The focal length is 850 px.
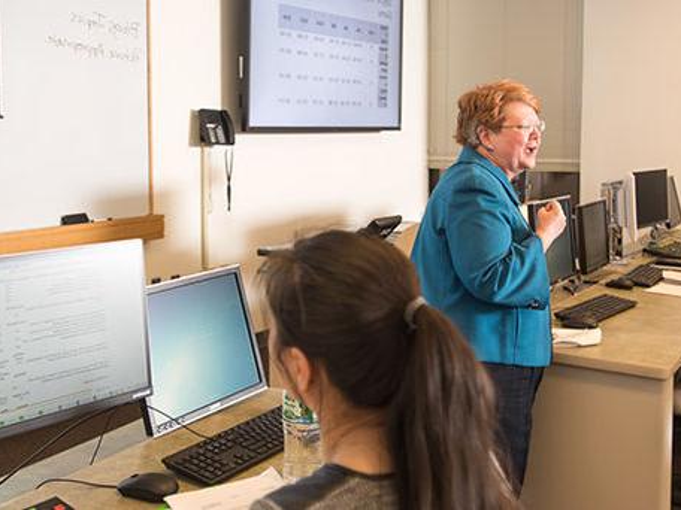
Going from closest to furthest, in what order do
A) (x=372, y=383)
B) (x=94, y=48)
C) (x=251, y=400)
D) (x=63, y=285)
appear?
1. (x=372, y=383)
2. (x=63, y=285)
3. (x=251, y=400)
4. (x=94, y=48)

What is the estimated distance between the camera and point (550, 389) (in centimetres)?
261

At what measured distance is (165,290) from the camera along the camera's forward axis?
165 cm

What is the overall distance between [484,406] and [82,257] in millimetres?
768

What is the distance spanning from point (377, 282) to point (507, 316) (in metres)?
1.32

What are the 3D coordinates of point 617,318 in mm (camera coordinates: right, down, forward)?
(950, 218, 2973)

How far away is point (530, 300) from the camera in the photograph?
7.21 ft

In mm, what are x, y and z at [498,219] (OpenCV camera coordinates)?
(393, -88, 2154)

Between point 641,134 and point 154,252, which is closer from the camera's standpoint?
point 154,252

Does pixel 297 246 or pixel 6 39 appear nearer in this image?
pixel 297 246

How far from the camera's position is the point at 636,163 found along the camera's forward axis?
5.33 m

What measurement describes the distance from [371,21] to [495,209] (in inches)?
77.7

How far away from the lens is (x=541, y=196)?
18.4 ft

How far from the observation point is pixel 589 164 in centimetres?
544

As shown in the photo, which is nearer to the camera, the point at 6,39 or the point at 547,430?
the point at 6,39

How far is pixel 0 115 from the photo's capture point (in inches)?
87.6

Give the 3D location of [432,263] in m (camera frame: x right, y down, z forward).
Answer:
(0.25, 0.02, 2.31)

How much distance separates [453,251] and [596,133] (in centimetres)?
353

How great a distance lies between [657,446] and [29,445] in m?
1.80

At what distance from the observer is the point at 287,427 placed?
164cm

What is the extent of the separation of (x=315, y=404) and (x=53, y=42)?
5.64 ft

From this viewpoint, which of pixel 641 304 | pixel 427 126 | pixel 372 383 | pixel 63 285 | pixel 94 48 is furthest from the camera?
pixel 427 126

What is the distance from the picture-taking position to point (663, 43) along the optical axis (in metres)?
5.17
